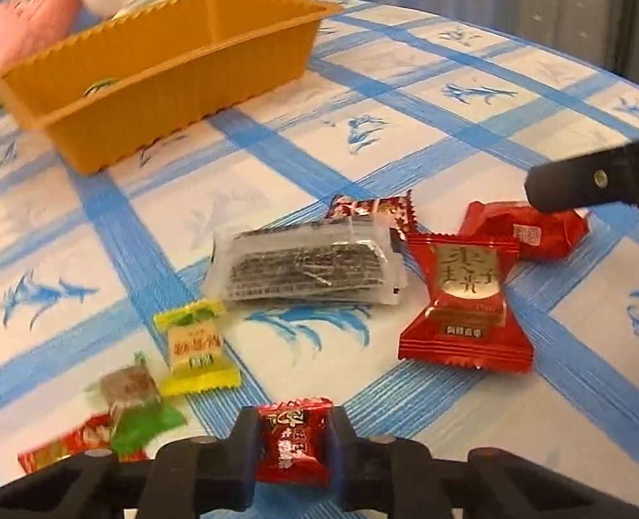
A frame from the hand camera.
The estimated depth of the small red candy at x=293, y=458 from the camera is 5 inches.
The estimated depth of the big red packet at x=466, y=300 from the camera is 7 inches.
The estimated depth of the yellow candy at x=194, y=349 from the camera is 7 inches.
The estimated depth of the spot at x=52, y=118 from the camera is 10 inches.
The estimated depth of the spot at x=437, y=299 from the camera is 7 inches.
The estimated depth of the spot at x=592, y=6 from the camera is 40 inches.
